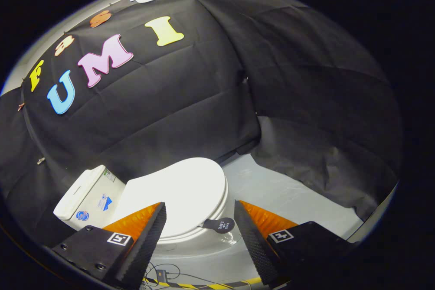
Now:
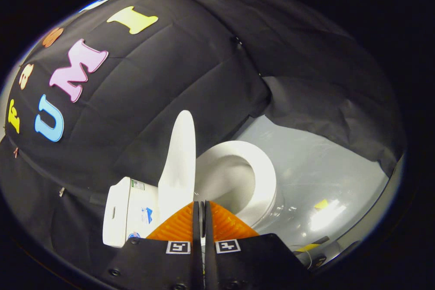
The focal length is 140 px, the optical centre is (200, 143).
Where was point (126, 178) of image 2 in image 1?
[102, 166]
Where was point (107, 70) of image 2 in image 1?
[126, 70]
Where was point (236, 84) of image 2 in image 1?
[230, 116]
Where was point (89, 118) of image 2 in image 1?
[95, 106]
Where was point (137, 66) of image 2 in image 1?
[151, 77]
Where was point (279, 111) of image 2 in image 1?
[264, 151]
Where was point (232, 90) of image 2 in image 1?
[225, 121]
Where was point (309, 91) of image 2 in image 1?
[296, 134]
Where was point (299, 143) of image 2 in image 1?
[273, 184]
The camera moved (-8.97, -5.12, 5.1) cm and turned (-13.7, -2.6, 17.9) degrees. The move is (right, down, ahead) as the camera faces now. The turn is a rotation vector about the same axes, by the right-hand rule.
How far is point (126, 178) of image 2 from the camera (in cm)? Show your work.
In image 1: (102, 166)
Lens distortion: too large to triangulate
Depth by eye ≈ 52.3 cm
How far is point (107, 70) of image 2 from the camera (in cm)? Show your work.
In image 1: (126, 70)
Lens distortion: too large to triangulate
Depth by eye ≈ 50.6 cm
